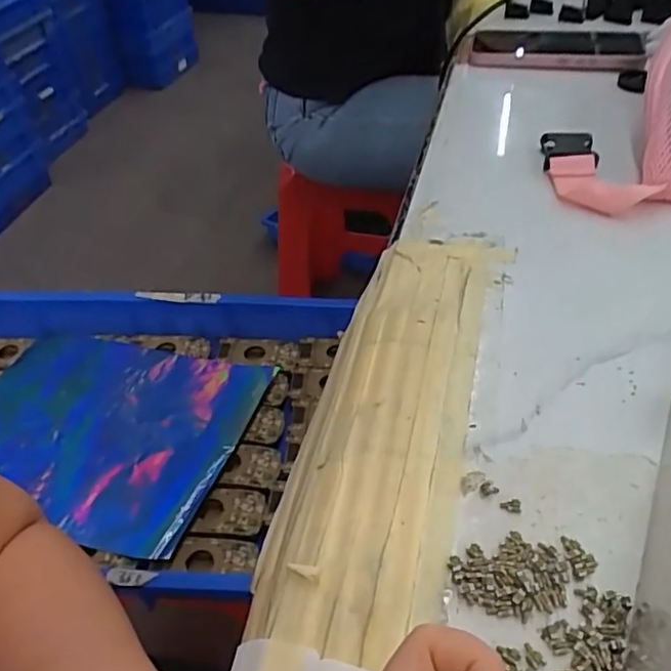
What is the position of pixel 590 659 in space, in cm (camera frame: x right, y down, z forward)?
(8.9, 11.3, 19.5)

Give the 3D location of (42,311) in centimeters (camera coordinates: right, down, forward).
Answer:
(-36.1, -2.4, 76.8)

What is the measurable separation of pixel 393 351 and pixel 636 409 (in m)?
0.122

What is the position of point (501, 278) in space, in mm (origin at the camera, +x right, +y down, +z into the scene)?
(101, -33, 368)

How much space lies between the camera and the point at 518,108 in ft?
1.850

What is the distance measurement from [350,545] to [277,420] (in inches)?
16.87

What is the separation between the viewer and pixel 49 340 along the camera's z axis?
0.774 meters

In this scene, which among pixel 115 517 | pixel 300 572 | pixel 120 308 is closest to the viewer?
pixel 300 572

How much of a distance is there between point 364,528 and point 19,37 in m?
2.201

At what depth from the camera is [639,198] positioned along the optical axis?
404mm

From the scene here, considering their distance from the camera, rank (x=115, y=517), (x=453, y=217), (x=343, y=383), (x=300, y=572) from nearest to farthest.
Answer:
(x=300, y=572) → (x=343, y=383) → (x=453, y=217) → (x=115, y=517)

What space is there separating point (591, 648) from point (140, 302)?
2.156ft

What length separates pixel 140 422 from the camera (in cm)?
66.2

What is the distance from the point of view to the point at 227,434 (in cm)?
62.8

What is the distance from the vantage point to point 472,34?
667 millimetres

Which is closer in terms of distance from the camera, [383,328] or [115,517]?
[383,328]

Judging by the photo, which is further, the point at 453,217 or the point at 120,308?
the point at 120,308

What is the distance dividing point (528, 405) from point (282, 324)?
482 mm

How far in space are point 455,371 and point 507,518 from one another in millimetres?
87

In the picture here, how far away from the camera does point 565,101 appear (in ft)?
1.886

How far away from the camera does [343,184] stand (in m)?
1.049

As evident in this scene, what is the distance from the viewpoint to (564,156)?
45.4 centimetres

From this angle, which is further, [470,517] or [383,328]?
[383,328]
